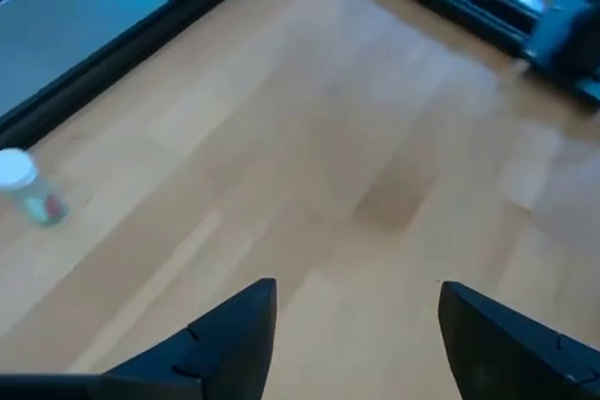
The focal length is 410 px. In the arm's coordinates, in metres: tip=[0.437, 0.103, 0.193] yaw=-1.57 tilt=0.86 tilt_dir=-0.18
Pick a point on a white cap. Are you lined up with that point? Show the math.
White cap: at (9, 166)
Going straight down, the gripper lands at: (280, 392)
Error right in the picture ~ -0.183 m
Error up in the picture ~ 0.118 m
Picture right, in the arm's axes = (cos(yaw), sin(yaw)) = (cos(-1.57), sin(-1.57)) = (0.001, -1.000)
Picture up, in the arm's axes = (-sin(yaw), cos(yaw)) = (1.000, 0.001)
Move = error right * picture right + error up * picture up = -0.183 * (0.001, -1.000) + 0.118 * (1.000, 0.001) = (0.118, 0.183) m
New position = tip + move = (0.437, 0.103) + (0.118, 0.183) = (0.555, 0.286) m
Distance to move = sqrt(0.118**2 + 0.183**2) = 0.218 m
Lined up (within 0.02 m)? 0.218 >= 0.02, so no
